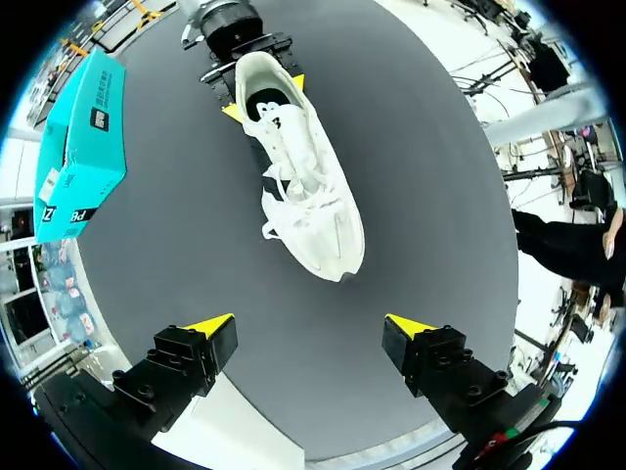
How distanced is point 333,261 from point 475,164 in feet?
1.105

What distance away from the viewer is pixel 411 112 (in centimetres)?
26.8

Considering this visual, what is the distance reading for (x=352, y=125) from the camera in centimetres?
27.0

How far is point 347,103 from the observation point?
0.872 ft

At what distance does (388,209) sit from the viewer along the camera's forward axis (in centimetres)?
28.3

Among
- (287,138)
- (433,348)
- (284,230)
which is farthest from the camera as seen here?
(284,230)

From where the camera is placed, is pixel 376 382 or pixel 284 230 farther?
pixel 376 382

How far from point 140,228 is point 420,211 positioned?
471 mm

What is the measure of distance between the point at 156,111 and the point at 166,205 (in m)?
0.201

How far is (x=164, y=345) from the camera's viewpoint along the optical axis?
5.6 centimetres

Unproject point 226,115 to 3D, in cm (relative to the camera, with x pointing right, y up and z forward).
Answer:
(-13.3, 19.7, 26.2)

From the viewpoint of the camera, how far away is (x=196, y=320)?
11.48 inches

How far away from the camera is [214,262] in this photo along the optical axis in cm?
28.4

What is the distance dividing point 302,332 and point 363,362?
0.126 m

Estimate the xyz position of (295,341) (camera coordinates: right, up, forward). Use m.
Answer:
(-0.024, -0.159, 0.298)

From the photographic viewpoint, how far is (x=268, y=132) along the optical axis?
177 millimetres

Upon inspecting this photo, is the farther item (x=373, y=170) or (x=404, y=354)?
(x=373, y=170)

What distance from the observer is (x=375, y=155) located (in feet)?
0.902

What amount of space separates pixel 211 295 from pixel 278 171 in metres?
0.216

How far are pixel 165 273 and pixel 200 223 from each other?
0.113 meters

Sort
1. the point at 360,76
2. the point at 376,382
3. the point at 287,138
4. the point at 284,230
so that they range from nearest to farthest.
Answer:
the point at 287,138
the point at 284,230
the point at 360,76
the point at 376,382

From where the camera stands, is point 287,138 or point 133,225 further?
point 133,225

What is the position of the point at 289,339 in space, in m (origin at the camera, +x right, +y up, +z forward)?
(-0.035, -0.155, 0.297)
